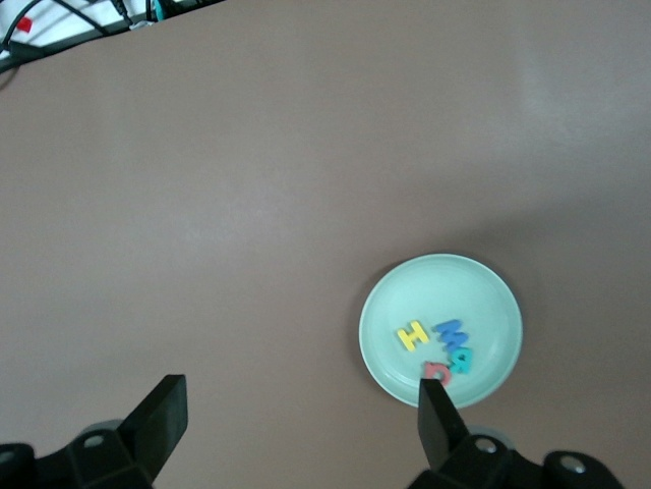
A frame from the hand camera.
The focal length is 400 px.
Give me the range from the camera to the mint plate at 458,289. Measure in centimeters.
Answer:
50.1
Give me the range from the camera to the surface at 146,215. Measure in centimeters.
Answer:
51.9
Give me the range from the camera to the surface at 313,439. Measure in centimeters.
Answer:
54.1
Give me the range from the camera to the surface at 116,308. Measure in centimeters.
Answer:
53.6
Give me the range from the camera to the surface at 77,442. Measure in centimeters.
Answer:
10.3
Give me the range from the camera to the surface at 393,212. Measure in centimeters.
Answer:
50.0
